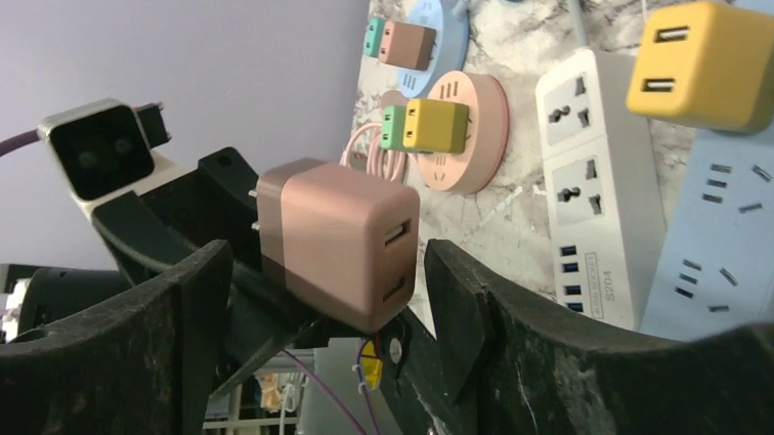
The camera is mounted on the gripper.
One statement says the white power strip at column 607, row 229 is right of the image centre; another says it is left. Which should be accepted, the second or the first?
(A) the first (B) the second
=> (A) the first
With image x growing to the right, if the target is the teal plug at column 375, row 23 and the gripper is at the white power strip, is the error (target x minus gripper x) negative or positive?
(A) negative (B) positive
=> (A) negative
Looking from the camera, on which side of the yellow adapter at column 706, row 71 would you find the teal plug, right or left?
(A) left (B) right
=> (A) left
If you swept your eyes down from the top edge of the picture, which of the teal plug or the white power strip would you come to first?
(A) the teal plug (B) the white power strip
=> (A) the teal plug
